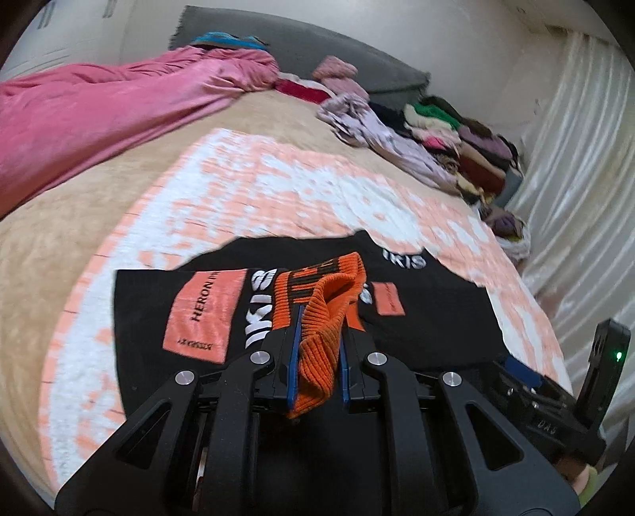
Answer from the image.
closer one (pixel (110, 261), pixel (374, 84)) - Pixel (110, 261).
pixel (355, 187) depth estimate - 517 mm.
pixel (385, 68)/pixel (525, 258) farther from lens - Pixel (385, 68).
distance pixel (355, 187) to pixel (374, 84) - 1645 mm.
